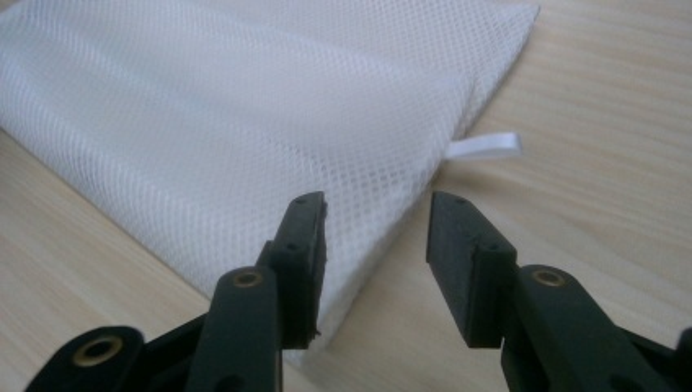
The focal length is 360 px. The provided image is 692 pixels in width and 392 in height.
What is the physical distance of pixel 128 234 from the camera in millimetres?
192

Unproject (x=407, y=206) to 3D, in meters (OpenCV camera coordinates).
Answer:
(0.027, 0.005, 0.158)

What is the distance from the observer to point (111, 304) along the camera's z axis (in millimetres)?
178

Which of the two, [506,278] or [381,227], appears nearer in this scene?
[506,278]

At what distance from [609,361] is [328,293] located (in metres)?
0.105

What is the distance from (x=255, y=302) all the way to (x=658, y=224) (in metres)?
0.166

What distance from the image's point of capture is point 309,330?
74 mm

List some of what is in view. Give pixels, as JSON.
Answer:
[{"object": "mesh", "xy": [203, 105]}]

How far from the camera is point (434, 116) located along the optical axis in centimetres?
17.7

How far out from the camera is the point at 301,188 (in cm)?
16.9

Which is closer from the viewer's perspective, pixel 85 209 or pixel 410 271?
pixel 410 271

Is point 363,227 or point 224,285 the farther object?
point 363,227

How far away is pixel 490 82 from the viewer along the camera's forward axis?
0.179 m

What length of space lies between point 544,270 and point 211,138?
0.573 ft

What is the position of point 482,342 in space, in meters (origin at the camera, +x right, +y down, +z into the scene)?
(0.029, 0.031, 0.074)

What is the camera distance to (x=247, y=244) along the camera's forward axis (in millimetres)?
162

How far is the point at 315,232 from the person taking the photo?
3.26 inches

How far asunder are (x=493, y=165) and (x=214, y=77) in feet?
0.554
